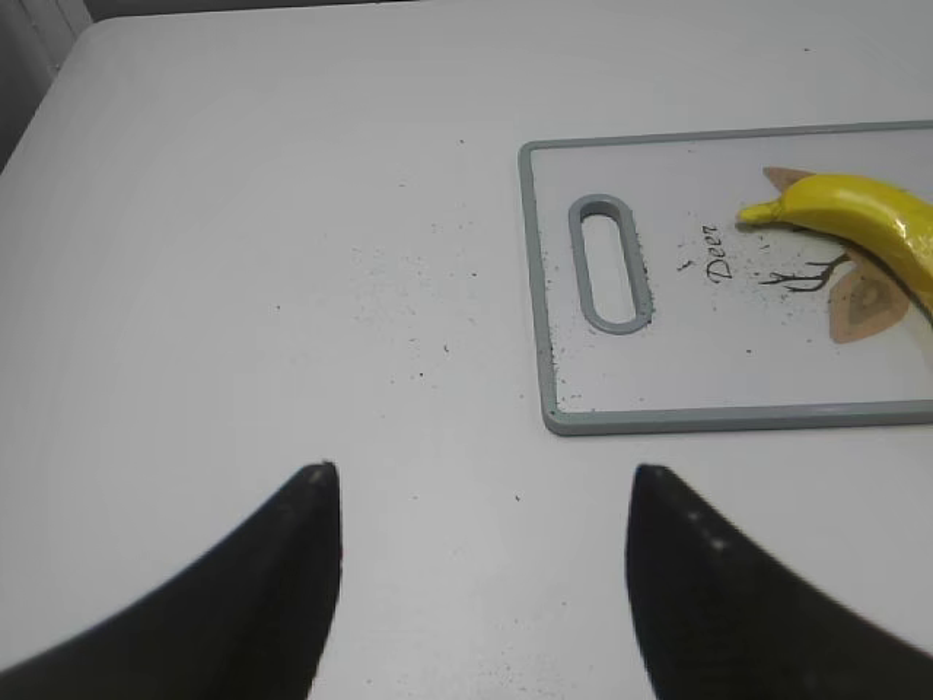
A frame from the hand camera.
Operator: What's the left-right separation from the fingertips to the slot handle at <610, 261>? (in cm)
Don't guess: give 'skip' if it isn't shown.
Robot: 8.0 cm to the right, roughly.
